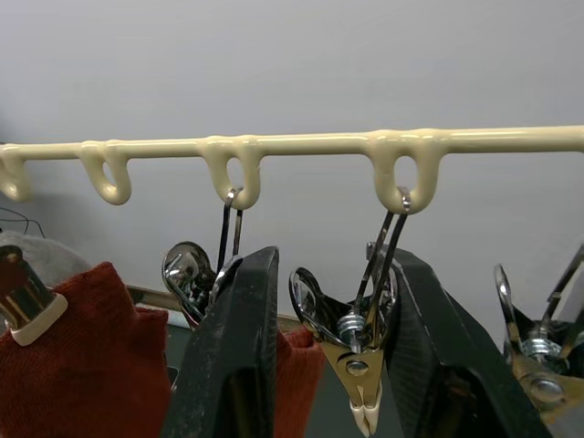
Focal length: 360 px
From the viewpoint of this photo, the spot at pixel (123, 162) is 0.09 metres away.
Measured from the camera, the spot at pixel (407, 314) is 0.07 metres away.
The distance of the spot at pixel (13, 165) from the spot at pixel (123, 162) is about 0.04 metres.
